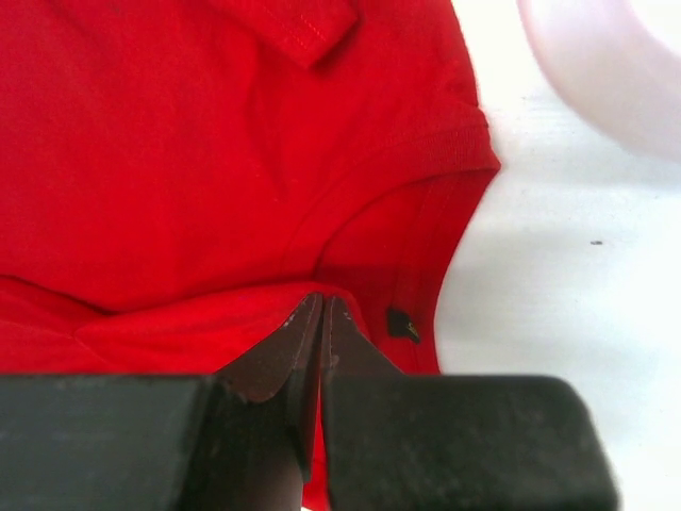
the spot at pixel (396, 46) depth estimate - 16.5 cm
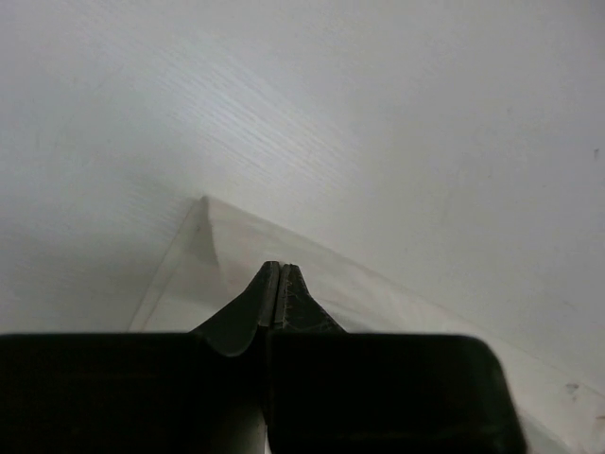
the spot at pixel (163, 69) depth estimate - 22.7 cm
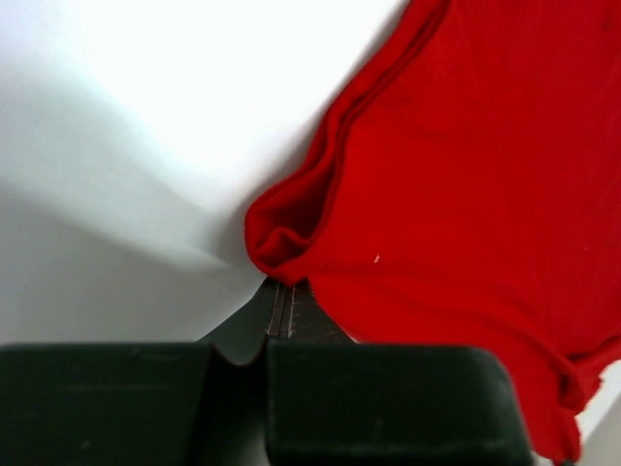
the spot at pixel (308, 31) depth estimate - 12.5 cm
